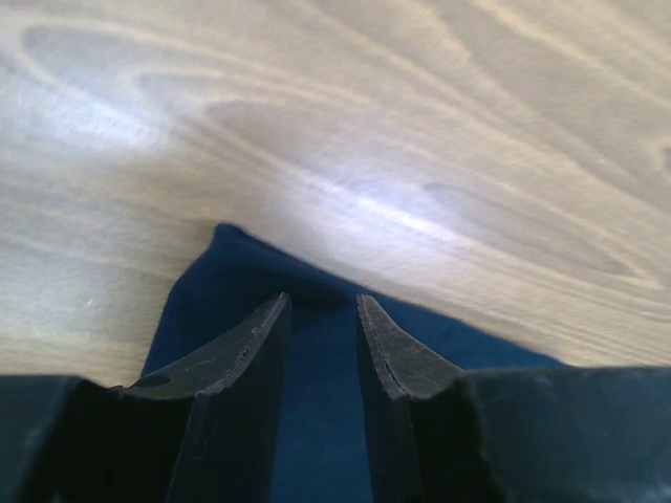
what is distance between pixel (342,44) and pixel (29,310)
Measure in mm.
Estimated: 150 mm.
Give me the range from the camera to pixel (29,310). Measure in mm.
It's 141 mm away.
For pixel (194,340) and pixel (564,100), which is farther from the camera?
Pixel (564,100) is the farther one.
Work out how far pixel (576,182) is from the camera's viewpoint. Measure in mm.
Approximately 213 mm.
For this image, determine the depth of pixel (342,44). Measure in mm.
159 mm from the camera.
